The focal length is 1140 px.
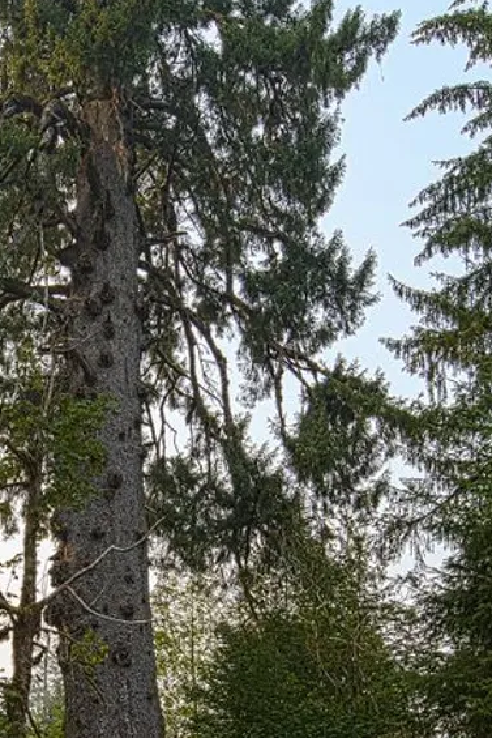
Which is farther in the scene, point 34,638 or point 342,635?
point 342,635

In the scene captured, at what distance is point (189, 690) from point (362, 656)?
10.5ft

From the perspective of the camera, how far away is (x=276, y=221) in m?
16.2

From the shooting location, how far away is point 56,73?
14028mm

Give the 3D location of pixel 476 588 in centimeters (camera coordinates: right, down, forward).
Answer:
(265, 251, 1372)

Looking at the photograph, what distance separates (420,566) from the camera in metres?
14.3

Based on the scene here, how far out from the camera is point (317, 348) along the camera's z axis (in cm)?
1611

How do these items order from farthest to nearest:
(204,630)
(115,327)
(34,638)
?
1. (204,630)
2. (115,327)
3. (34,638)

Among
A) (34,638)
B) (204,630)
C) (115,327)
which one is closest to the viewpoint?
(34,638)

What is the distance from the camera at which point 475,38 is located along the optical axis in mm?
15019

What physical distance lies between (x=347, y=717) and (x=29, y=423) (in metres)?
6.92

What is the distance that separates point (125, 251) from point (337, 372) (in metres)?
3.25

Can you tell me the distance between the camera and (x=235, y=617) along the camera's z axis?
1791cm

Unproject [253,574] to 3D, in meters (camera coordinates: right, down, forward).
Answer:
(0.09, 2.80, 16.08)

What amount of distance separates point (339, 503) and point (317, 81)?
18.1 feet

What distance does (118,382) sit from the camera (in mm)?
14162

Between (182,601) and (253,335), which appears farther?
(182,601)

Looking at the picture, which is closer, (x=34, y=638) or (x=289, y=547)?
(x=34, y=638)

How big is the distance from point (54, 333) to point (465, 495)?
5365 mm

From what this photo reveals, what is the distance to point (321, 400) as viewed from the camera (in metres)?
15.5

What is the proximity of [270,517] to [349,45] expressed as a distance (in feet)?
20.9

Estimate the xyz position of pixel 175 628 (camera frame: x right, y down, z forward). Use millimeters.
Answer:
(-2158, 7786, 35177)

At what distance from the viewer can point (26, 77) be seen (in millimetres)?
14611
